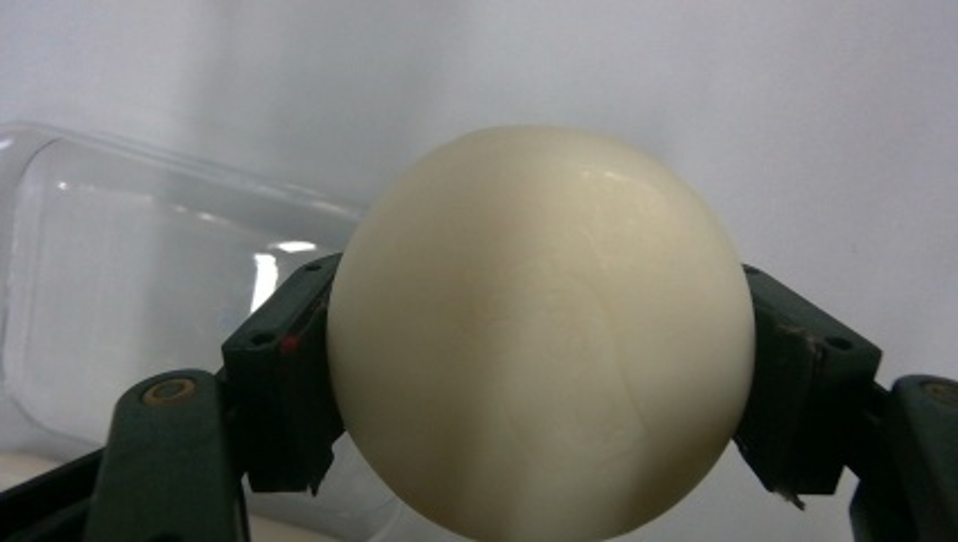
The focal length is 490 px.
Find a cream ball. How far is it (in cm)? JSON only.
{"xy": [543, 330], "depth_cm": 6.8}
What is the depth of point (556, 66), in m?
0.131
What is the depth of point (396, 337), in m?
0.072
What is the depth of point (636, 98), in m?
0.131
